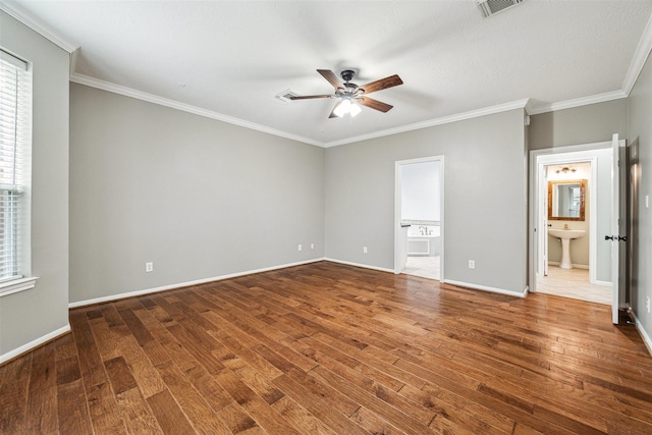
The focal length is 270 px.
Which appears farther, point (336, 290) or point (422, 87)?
point (336, 290)

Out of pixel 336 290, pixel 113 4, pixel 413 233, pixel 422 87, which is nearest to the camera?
pixel 113 4

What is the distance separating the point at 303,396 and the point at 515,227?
3.62m

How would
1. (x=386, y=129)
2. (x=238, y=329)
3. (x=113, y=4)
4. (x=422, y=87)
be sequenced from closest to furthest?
(x=113, y=4)
(x=238, y=329)
(x=422, y=87)
(x=386, y=129)

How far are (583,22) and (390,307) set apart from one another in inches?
124

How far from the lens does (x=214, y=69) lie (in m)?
2.97

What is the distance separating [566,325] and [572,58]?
270cm

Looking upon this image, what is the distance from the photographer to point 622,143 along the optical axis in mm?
3338

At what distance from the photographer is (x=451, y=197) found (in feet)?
14.5

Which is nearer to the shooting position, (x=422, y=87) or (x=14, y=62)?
(x=14, y=62)

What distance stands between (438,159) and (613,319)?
9.46 feet

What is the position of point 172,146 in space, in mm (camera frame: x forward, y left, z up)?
(3908, 2197, 1022)

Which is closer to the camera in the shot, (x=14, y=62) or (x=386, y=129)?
(x=14, y=62)

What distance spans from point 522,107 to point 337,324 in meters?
3.75

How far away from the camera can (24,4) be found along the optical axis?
6.71ft

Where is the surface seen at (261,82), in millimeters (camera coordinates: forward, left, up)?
(3234, 767, 1607)

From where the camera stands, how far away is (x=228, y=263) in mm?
4559

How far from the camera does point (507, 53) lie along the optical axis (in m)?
2.60

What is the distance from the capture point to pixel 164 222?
12.6ft

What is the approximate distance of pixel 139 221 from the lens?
3.61 metres

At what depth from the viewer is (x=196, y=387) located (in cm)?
182

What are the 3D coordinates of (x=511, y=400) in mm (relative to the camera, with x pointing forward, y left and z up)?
(1710, -1166, -1150)

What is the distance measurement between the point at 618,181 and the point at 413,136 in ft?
8.89
